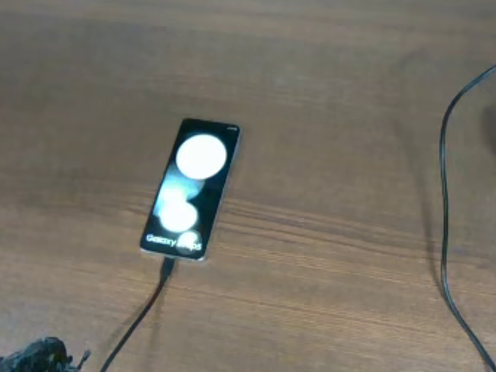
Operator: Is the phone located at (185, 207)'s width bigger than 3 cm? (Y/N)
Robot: Y
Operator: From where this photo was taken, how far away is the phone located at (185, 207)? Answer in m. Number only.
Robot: 0.51
